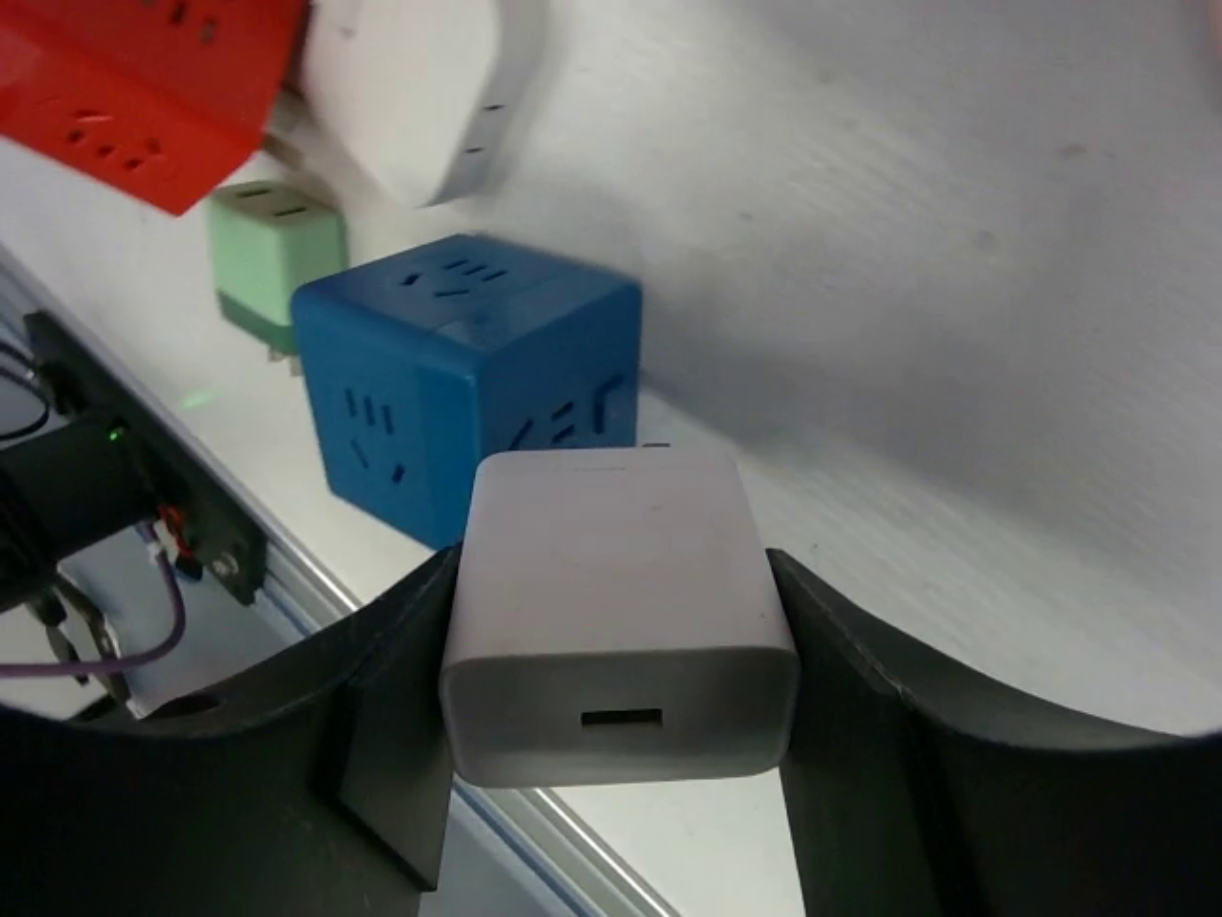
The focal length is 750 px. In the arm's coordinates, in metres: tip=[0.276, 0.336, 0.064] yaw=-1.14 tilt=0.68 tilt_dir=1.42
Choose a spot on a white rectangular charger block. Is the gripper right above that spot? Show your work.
White rectangular charger block: at (615, 595)
Spot straight below the gripper: (745, 451)
Error right in the image ≈ 0.018 m, after correcting for the viewing angle (in raw pixels, the point is left of the landing spot)
Error up in the image ≈ 0.018 m, after correcting for the viewing angle (in raw pixels, the point is below the landing spot)
Image right, in the arm's axes = (cos(yaw), sin(yaw)) = (cos(-1.14), sin(-1.14)) = (0.418, -0.909)
Image up, in the arm's axes = (-sin(yaw), cos(yaw)) = (0.909, 0.418)
Move = error right × image right + error up × image up = 0.018 × (0.418, -0.909) + 0.018 × (0.909, 0.418) = (0.024, -0.009) m
Goal = tip + move = (0.276, 0.336) + (0.024, -0.009) = (0.300, 0.327) m
Length of the move = √(0.024² + (-0.009)²) = 0.026 m
Lined up (within 0.02 m)? 0.026 ≥ 0.02, so no
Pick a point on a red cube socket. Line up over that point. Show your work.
Red cube socket: at (134, 79)
Spot straight below the gripper: (745, 451)
Error right in the image ≈ -0.127 m
Error up in the image ≈ 0.084 m
Image right, in the arm's axes = (cos(yaw), sin(yaw)) = (cos(-1.14), sin(-1.14)) = (0.418, -0.909)
Image up, in the arm's axes = (-sin(yaw), cos(yaw)) = (0.909, 0.418)
Move = error right × image right + error up × image up = -0.127 × (0.418, -0.909) + 0.084 × (0.909, 0.418) = (0.023, 0.151) m
Goal = tip + move = (0.276, 0.336) + (0.023, 0.151) = (0.299, 0.487) m
Length of the move = √(0.023² + 0.151²) = 0.153 m
Already lined up (within 0.02 m)? 0.153 ≥ 0.02, so no
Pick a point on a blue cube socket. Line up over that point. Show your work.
Blue cube socket: at (468, 383)
Spot straight below the gripper: (745, 451)
Error right in the image ≈ -0.031 m
Error up in the image ≈ 0.033 m
Image right, in the arm's axes = (cos(yaw), sin(yaw)) = (cos(-1.14), sin(-1.14)) = (0.418, -0.909)
Image up, in the arm's axes = (-sin(yaw), cos(yaw)) = (0.909, 0.418)
Move = error right × image right + error up × image up = -0.031 × (0.418, -0.909) + 0.033 × (0.909, 0.418) = (0.017, 0.042) m
Goal = tip + move = (0.276, 0.336) + (0.017, 0.042) = (0.293, 0.378) m
Length of the move = √(0.017² + 0.042²) = 0.045 m
Already lined up (within 0.02 m)? 0.045 ≥ 0.02, so no
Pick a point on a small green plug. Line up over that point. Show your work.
Small green plug: at (277, 251)
Spot straight below the gripper: (745, 451)
Error right in the image ≈ -0.144 m
Error up in the image ≈ 0.036 m
Image right, in the arm's axes = (cos(yaw), sin(yaw)) = (cos(-1.14), sin(-1.14)) = (0.418, -0.909)
Image up, in the arm's axes = (-sin(yaw), cos(yaw)) = (0.909, 0.418)
Move = error right × image right + error up × image up = -0.144 × (0.418, -0.909) + 0.036 × (0.909, 0.418) = (-0.027, 0.146) m
Goal = tip + move = (0.276, 0.336) + (-0.027, 0.146) = (0.249, 0.482) m
Length of the move = √((-0.027)² + 0.146²) = 0.148 m
Already lined up (within 0.02 m)? 0.148 ≥ 0.02, so no
